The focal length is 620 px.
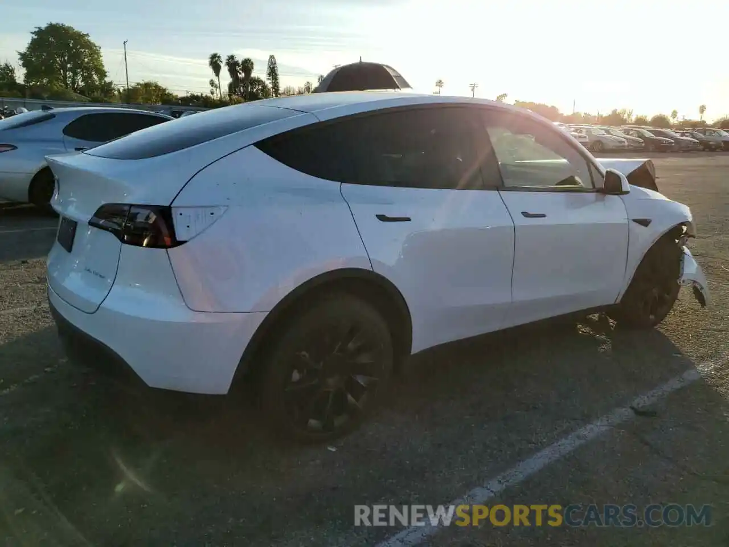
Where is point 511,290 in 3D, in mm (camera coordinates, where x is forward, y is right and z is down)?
(3658, 870, 99)

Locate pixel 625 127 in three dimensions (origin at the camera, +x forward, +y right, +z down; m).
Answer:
(46.09, 19.39, -10.87)

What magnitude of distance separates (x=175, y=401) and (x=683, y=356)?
351 centimetres

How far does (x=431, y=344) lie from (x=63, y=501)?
1.91 meters

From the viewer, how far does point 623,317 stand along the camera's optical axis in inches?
185

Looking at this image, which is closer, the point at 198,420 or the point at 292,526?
the point at 292,526

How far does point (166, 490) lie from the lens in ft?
8.82

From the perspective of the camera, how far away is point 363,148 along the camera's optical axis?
3.13 meters

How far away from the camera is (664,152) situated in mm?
40312

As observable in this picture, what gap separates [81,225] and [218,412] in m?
1.06

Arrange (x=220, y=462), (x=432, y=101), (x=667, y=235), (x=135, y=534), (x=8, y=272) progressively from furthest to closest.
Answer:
(x=8, y=272)
(x=667, y=235)
(x=432, y=101)
(x=220, y=462)
(x=135, y=534)

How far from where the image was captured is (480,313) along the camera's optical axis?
3547 mm

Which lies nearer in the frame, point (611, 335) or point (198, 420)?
point (198, 420)

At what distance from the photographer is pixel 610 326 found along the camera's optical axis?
16.3ft

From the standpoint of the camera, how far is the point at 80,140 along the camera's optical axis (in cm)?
862

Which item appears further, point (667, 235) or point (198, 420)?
point (667, 235)

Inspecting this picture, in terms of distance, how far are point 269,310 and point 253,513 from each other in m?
0.84

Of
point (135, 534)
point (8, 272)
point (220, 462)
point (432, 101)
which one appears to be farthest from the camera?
point (8, 272)

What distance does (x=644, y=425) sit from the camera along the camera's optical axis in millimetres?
3389

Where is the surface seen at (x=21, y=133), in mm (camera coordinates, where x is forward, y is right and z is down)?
(8297, -4589, -1881)

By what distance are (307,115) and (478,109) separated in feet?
3.76

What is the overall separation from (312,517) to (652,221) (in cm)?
330

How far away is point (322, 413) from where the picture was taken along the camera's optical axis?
9.89 ft
